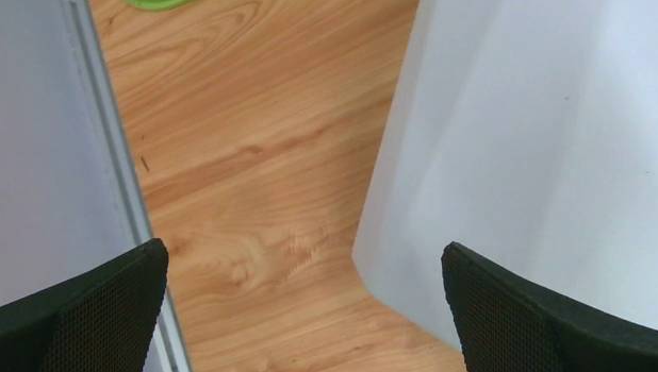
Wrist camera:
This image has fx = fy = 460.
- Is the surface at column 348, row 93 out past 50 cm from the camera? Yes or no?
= No.
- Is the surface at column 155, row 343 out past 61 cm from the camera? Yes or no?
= No.
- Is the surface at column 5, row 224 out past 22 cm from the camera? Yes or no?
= Yes.
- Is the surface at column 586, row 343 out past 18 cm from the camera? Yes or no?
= No.
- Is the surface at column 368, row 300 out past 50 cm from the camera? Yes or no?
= No.
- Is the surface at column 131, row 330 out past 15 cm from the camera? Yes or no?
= No.
